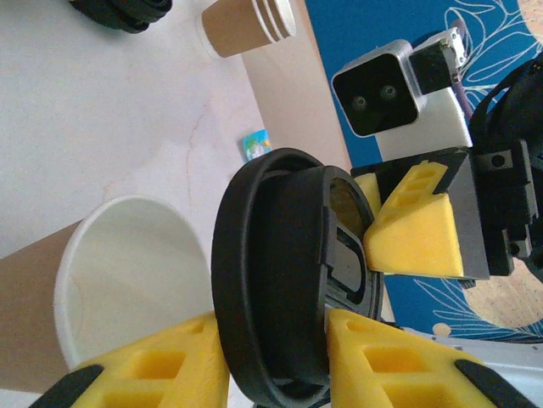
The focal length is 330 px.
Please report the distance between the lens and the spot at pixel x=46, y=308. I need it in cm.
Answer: 10.7 cm
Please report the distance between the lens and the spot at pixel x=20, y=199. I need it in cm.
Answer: 18.7 cm
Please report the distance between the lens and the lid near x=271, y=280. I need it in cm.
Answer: 8.6 cm
